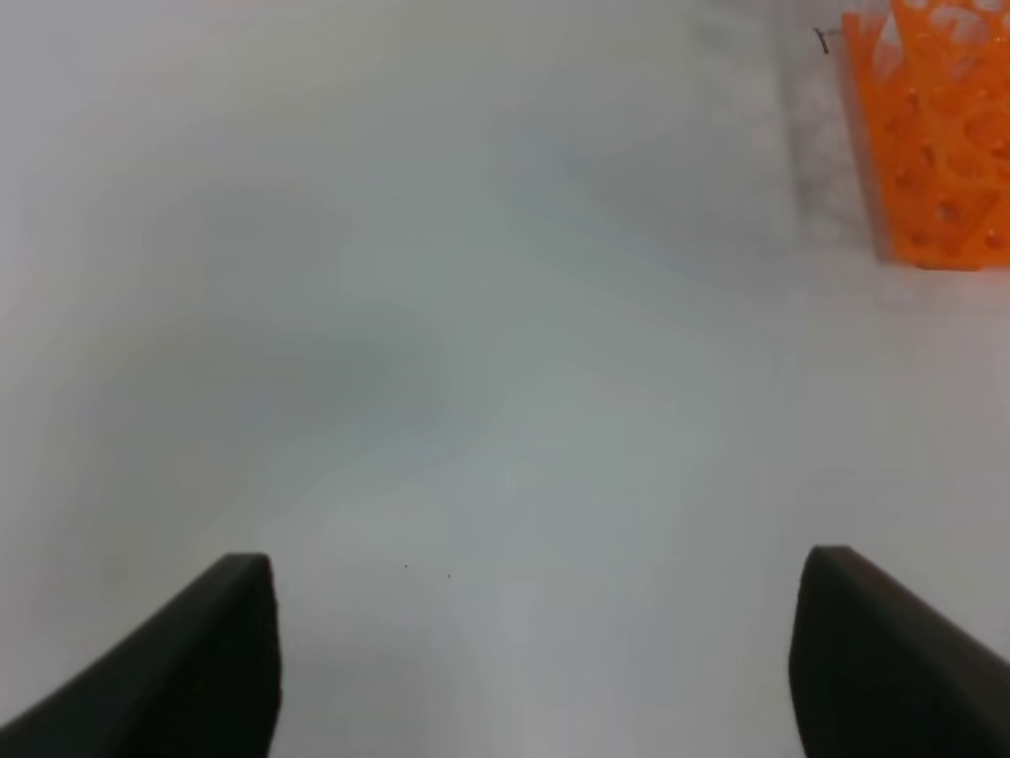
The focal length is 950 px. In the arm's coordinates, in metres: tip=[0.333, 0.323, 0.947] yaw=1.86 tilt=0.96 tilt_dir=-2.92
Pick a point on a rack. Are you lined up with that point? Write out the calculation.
Rack: pixel (933, 142)
Going straight down, the gripper lands: below the picture
Offset right in the picture: about 0.201 m
Offset up in the picture: about 0.274 m
Picture right, in the arm's axes = (cos(yaw), sin(yaw)) = (cos(1.86), sin(1.86)) = (-0.285, 0.958)
Picture up, in the arm's axes = (-sin(yaw), cos(yaw)) = (-0.958, -0.285)
Move = offset right * picture right + offset up * picture up = 0.201 * (-0.285, 0.958) + 0.274 * (-0.958, -0.285) = (-0.320, 0.114) m
Target = tip + move = (0.333, 0.323) + (-0.320, 0.114) = (0.013, 0.437) m
Length of the move = sqrt((-0.320)^2 + 0.114^2) = 0.340 m
Lined up (within 0.02 m)? 0.340 >= 0.02, so no
